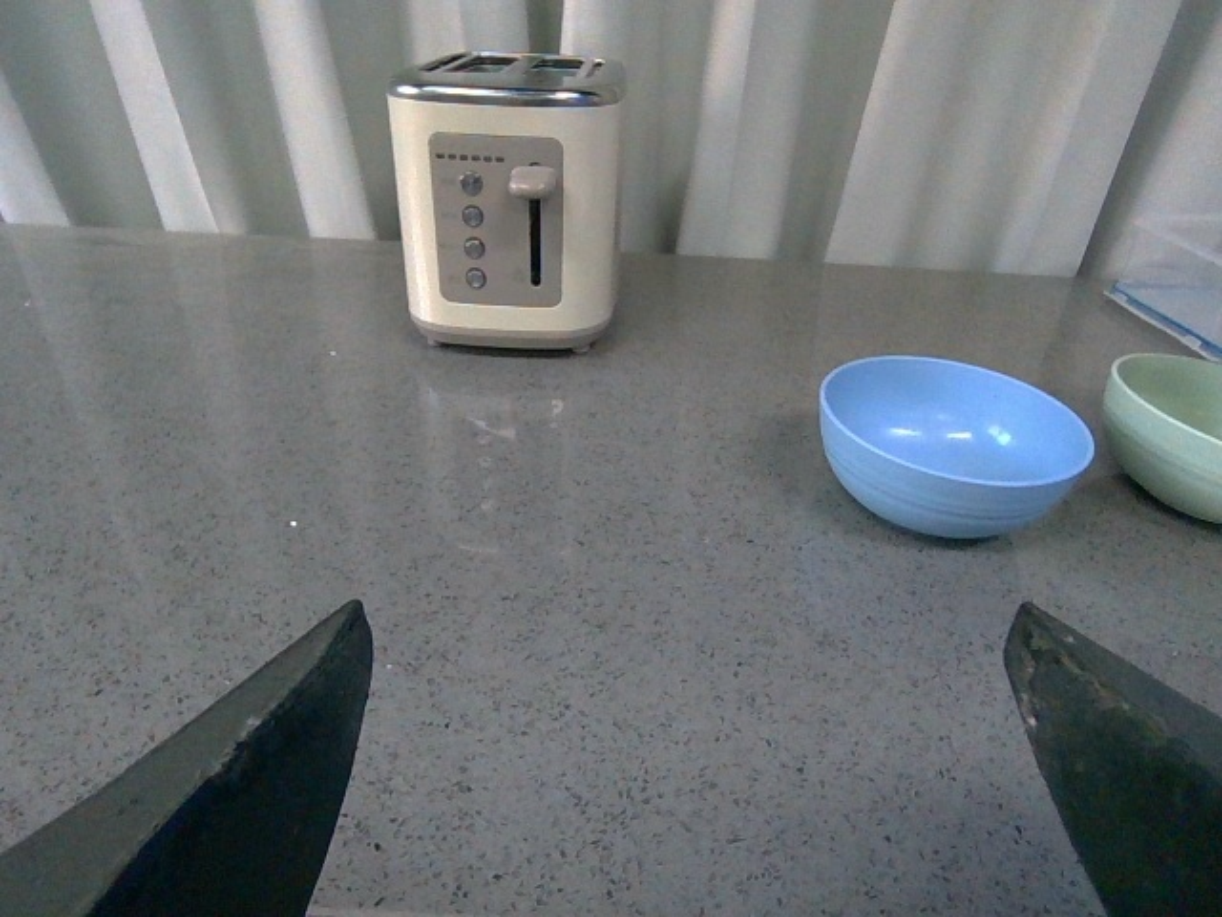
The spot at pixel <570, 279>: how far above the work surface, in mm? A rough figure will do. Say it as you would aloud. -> Sixty-four millimetres
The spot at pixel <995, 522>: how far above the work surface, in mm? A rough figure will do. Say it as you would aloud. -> Thirty-one millimetres
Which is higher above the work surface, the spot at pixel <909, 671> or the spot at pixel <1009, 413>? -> The spot at pixel <1009, 413>
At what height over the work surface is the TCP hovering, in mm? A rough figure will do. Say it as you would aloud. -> One hundred sixty-one millimetres
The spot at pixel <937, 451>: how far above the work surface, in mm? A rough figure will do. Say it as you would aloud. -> Fifteen millimetres
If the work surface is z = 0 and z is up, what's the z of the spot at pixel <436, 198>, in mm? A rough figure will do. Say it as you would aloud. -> One hundred fifteen millimetres
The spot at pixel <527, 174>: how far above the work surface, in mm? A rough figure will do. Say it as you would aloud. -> One hundred thirty-four millimetres
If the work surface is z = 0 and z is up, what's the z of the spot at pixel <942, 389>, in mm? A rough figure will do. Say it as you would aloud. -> Forty-four millimetres
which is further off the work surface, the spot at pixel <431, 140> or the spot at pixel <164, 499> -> The spot at pixel <431, 140>
